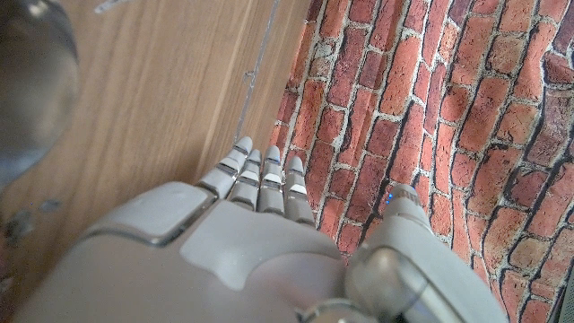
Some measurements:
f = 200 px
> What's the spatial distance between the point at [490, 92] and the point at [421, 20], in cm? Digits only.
25.2
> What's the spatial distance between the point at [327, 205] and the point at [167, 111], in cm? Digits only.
50.3
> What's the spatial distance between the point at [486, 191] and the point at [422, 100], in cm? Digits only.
29.5
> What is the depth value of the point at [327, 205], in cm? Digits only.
58.6
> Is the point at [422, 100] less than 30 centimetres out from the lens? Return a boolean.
false
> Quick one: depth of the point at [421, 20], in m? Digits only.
0.500
